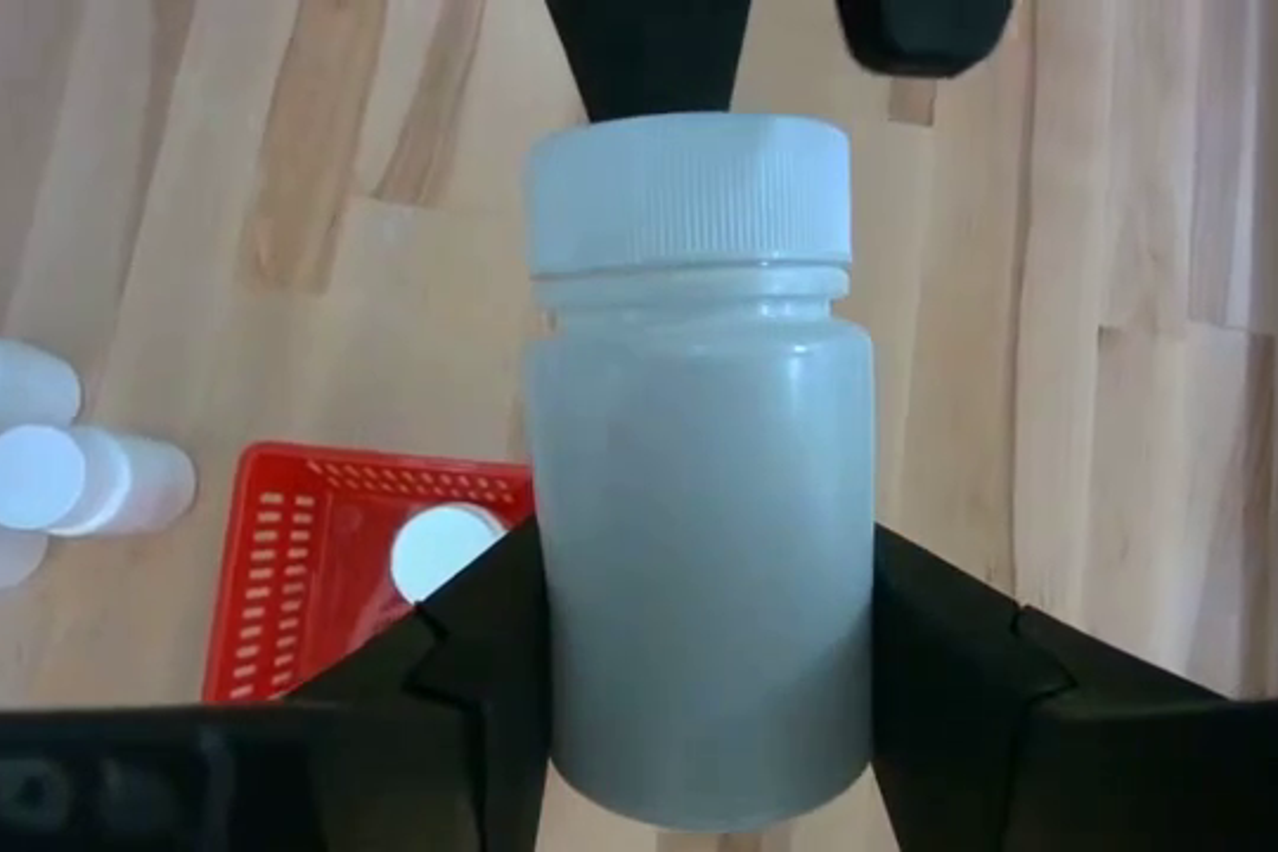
Q: A puck slides from the red basket near 325,500 horizontally toward the right border of the image. Will it go over the image's central vertical line? Return JSON.
A: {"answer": "yes"}
Q: If the robot turns its camera a little to the left, does the red basket near 325,500 move toward the middle of the view? Return JSON.
A: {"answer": "yes"}
